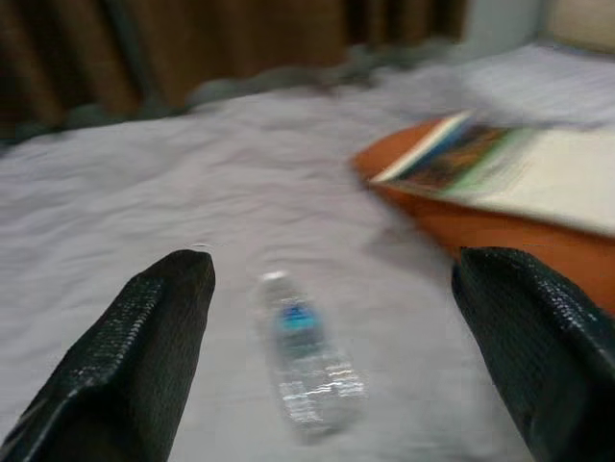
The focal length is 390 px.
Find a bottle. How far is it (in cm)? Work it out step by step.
Position in the image: (305, 361)
Endpoints: (271, 372), (329, 335)
Span in pixels = √((329 - 271)² + (372 - 335)²) = 69 px
Real span ≈ 8.0 cm
Depth = focal length · real span / span in pixels = 390 · 8.0 / 69 = 45.2 cm
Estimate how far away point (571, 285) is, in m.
0.072
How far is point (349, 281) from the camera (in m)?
0.521
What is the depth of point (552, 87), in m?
0.996
